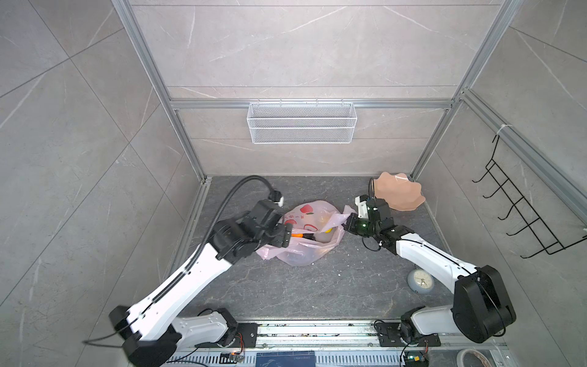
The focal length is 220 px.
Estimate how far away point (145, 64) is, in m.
0.800
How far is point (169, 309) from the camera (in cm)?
39.2
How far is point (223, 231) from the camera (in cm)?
44.8
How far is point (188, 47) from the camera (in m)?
0.783
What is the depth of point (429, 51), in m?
0.802
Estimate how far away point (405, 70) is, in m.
0.855
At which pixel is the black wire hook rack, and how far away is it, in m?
(532, 220), 0.647 m
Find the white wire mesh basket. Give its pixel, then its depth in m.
(330, 126), 0.951 m
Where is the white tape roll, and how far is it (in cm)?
(460, 355), 70.2 cm
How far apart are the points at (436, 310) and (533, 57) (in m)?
0.768
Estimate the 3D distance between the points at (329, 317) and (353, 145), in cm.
77.2
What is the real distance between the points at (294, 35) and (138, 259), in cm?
92.5
